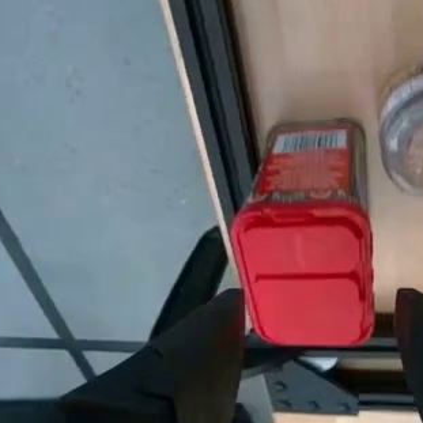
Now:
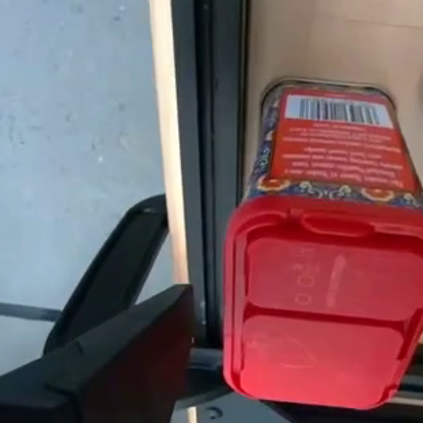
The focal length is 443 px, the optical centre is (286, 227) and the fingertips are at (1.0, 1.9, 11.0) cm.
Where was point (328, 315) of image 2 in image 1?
[303, 274]
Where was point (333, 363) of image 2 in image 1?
[317, 308]
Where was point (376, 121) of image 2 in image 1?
[335, 145]
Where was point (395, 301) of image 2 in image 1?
[340, 259]
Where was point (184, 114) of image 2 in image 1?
[214, 165]
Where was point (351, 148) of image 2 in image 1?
[311, 167]
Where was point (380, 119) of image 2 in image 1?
[338, 142]
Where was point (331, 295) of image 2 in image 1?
[300, 260]
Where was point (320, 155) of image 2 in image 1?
[289, 174]
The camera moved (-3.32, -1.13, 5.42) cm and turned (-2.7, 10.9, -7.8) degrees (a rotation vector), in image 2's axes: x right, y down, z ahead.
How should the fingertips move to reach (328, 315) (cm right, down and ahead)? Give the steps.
In image 1: (303, 274)
Lens distortion: small
Without the rotation = (303, 274) rotated by (2.7, -10.9, 7.8) degrees = (213, 250)
Disparity in x = 213 - 328 = -115 px
Pixels from centre = 213 - 286 = -73 px
Depth = (focal length * move right - pixels from centre * move ahead) / disparity = (443 * (-3.32) - (-73) * 5.42) / (-115) = (-1470.76 - (-395.66)) / (-115) = -1075.1 / (-115) = 9.3 cm
Right of the camera = (x - centre x) * depth / focal length = (328 - 286) * 9.3 / 443 = 0.9 cm
Down from the camera = (y - centre y) * depth / focal length = (315 - 227) * 9.3 / 443 = 1.8 cm
From the fingertips = (right, down, depth) - fingertips = (0.9, 1.8, 9.3) - (1.0, 1.9, 11.0) = (-0.1, -0.1, -1.7) cm
Would the fingertips close on that exact spot? yes
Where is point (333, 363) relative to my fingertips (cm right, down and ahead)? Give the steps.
In image 1: (317, 308)
Lens distortion: small
Without the rotation = (317, 308) rotated by (2.7, -10.9, 7.8) degrees = (223, 285)
Disparity in x = 223 - 333 = -110 px
Pixels from centre = 223 - 286 = -63 px
Depth = (focal length * move right - pixels from centre * move ahead) / disparity = (443 * (-3.32) - (-63) * 5.42) / (-110) = (-1470.76 - (-341.46)) / (-110) = -1129.3 / (-110) = 10.3 cm
Right of the camera = (x - centre x) * depth / focal length = (333 - 286) * 10.3 / 443 = 1.1 cm
Down from the camera = (y - centre y) * depth / focal length = (363 - 227) * 10.3 / 443 = 3.2 cm
From the fingertips = (right, down, depth) - fingertips = (1.1, 3.2, 10.3) - (1.0, 1.9, 11.0) = (0.1, 1.3, -0.7) cm
Would the fingertips close on that exact spot? yes
